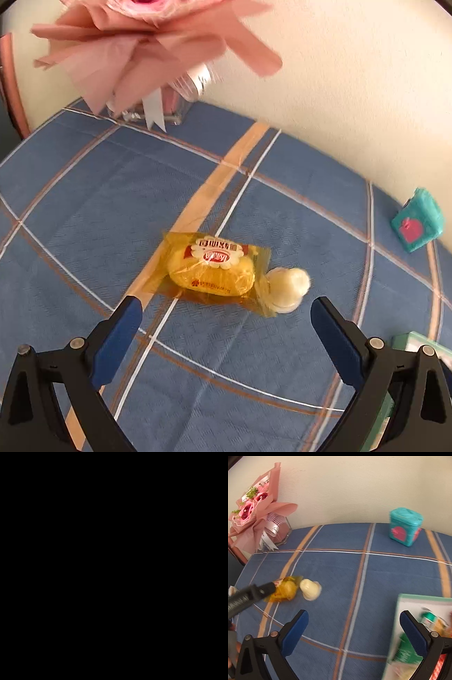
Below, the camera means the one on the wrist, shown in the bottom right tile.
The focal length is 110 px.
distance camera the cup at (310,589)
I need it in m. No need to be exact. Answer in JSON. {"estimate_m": 0.22}
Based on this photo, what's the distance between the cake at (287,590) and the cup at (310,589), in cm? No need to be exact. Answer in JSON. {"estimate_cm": 6}
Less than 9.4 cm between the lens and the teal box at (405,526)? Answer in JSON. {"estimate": false}
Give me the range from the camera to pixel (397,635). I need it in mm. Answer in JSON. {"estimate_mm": 142}
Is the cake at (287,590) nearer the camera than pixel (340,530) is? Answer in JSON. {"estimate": true}
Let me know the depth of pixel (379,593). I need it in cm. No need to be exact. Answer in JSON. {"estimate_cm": 20}
